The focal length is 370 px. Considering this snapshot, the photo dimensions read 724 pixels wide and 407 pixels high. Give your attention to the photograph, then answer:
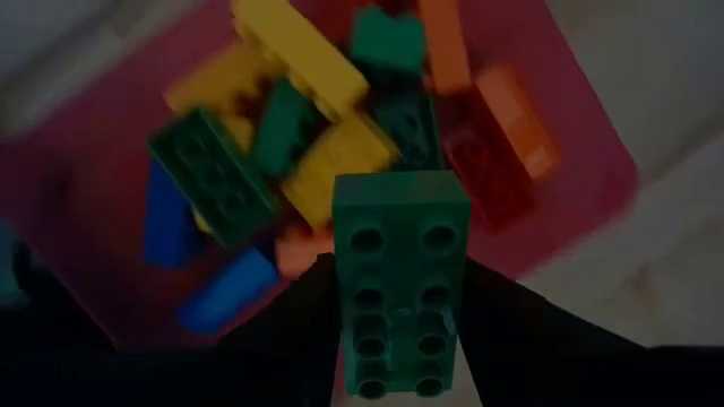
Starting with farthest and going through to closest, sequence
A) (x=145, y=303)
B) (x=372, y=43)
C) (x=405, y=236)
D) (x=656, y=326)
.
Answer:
(x=656, y=326), (x=145, y=303), (x=372, y=43), (x=405, y=236)

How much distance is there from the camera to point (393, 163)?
0.196 m

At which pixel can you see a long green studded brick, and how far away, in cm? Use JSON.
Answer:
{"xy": [402, 283], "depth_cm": 8.7}

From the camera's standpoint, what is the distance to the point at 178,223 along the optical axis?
206mm

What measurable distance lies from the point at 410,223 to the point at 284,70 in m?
0.128

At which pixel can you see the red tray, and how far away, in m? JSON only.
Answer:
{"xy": [588, 170], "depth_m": 0.240}

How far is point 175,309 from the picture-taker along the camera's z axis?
0.244 metres

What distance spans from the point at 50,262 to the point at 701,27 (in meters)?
0.418

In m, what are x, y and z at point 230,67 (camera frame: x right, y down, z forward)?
(-0.069, -0.072, 0.187)

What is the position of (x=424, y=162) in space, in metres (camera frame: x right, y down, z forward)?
(0.034, -0.025, 0.204)

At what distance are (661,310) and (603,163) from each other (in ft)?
0.396

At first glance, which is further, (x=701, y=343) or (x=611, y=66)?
(x=701, y=343)

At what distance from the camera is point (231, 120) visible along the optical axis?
192 millimetres

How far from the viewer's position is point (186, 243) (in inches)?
8.33

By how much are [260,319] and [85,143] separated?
233 millimetres

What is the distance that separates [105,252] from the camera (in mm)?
239

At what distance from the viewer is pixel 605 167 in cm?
24.0

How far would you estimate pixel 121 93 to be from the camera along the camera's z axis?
0.222m

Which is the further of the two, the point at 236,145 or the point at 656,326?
the point at 656,326
